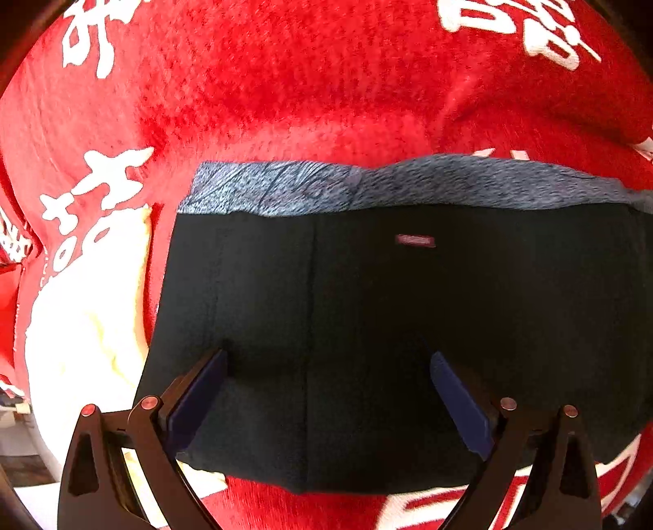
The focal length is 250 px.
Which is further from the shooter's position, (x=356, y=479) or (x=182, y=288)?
(x=182, y=288)

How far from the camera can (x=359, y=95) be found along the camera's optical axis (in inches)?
5.59

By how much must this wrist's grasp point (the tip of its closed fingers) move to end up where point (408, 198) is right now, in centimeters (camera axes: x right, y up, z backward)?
(4.5, 7.9, 0.0)

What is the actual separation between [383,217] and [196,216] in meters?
0.110

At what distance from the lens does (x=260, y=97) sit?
139mm

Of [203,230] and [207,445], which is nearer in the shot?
[207,445]

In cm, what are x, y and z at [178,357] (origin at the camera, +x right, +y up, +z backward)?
(-8.0, -4.3, -11.3)

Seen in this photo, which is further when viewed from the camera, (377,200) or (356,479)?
(377,200)

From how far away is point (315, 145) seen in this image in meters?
0.157

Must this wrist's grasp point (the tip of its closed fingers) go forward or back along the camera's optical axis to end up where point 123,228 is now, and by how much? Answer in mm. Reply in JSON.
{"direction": "forward", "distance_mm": 29}

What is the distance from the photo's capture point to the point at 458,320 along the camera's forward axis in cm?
11.3

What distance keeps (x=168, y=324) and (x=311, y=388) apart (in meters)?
0.086

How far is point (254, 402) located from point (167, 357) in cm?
5.5

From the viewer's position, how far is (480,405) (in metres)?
0.063

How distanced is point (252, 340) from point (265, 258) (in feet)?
0.137

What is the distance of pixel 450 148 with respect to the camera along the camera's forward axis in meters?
0.155

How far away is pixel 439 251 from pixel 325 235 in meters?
0.062

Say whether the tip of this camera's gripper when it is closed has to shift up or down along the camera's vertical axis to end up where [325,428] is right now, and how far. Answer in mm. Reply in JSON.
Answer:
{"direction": "down", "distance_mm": 36}

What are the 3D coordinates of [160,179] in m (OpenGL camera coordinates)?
(-0.148, 0.086, -0.173)

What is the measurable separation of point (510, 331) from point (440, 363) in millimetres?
50

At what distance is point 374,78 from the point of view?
5.04 inches

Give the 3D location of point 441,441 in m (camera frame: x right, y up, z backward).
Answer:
(0.055, -0.080, -0.095)

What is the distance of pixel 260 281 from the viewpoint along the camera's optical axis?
123mm

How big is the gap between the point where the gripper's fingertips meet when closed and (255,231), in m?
0.072

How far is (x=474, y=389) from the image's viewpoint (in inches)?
2.84
